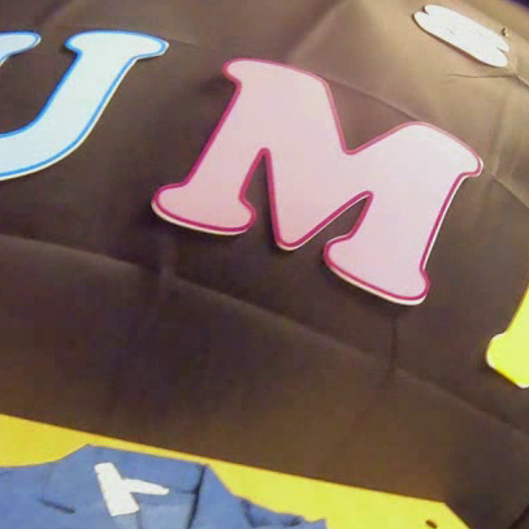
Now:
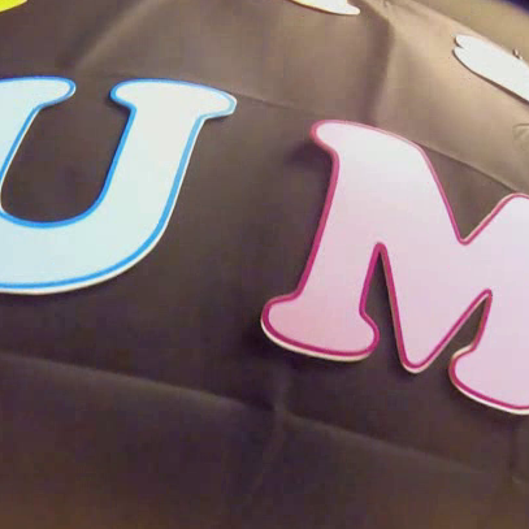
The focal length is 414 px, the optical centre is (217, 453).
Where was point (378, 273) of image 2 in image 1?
[261, 170]
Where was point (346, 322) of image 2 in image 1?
[226, 205]
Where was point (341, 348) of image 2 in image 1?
[220, 225]
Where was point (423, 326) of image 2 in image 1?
[298, 213]
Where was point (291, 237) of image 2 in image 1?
[188, 141]
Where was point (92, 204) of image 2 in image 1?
[33, 120]
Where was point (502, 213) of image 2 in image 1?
[396, 135]
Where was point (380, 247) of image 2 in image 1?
[264, 151]
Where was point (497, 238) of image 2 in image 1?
[386, 153]
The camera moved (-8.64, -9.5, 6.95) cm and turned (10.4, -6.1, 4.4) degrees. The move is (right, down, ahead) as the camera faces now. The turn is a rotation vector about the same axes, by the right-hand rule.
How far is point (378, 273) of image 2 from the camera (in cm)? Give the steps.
In image 1: (261, 170)
Lens distortion: too large to triangulate
Depth by eye ~ 33.0 cm
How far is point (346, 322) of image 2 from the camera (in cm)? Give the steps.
In image 1: (226, 205)
Lens distortion: too large to triangulate
Depth by eye ~ 34.9 cm
